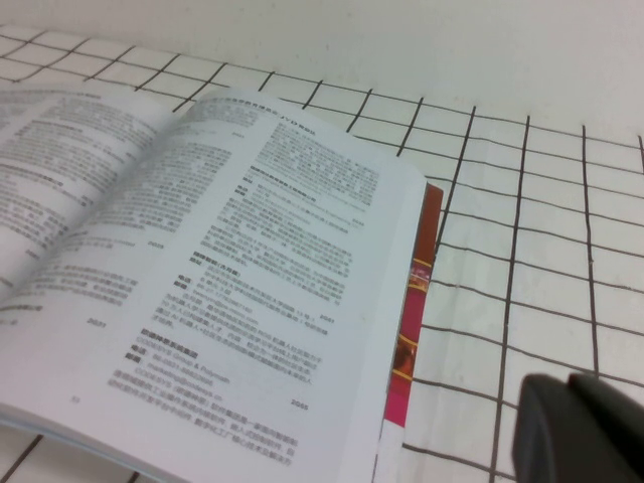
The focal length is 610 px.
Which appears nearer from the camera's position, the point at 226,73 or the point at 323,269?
the point at 323,269

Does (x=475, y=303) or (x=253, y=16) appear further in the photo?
(x=253, y=16)

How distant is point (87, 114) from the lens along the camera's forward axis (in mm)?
466

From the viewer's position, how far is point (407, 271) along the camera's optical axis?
0.360 metres

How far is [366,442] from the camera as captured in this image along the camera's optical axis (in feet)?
0.881

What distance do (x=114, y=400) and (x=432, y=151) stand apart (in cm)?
32.5

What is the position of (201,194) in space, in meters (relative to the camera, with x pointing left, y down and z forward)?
(0.067, -0.034, 0.346)

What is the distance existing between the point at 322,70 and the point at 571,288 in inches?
11.97

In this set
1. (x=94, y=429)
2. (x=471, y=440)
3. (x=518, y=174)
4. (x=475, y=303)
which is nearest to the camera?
(x=94, y=429)

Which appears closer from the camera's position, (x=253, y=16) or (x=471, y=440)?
(x=471, y=440)

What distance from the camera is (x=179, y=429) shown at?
0.813ft

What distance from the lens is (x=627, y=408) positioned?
99 mm

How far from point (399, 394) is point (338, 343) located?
3.9cm

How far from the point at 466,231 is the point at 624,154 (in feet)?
0.625

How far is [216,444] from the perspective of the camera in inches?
9.91

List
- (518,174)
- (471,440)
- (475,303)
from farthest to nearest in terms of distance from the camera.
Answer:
(518,174)
(475,303)
(471,440)

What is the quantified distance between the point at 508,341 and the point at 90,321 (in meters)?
0.215

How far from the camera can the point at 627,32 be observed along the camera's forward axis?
1.556 ft

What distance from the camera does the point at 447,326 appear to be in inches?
13.36

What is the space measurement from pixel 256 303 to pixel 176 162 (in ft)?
0.365

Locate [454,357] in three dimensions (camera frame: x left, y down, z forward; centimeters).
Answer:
(-7.1, 5.4, 32.3)

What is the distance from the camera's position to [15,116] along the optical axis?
455mm

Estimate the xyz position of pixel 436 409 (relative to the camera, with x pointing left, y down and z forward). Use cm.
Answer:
(-5.6, 7.5, 29.7)
